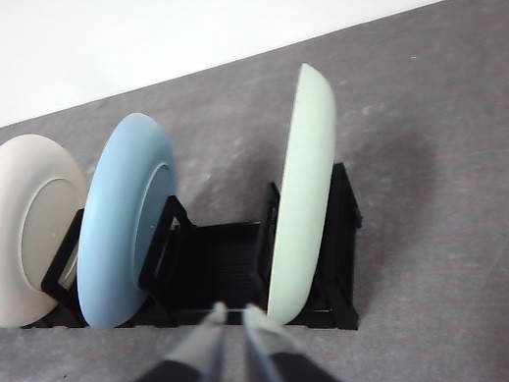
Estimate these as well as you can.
How far to the side of the end effector does the light blue plate at column 132, row 185 lie in mm?
79 mm to the left

how far is the light blue plate at column 132, row 185 in front of gripper along the direction its pointing
Answer in mm.
217 mm

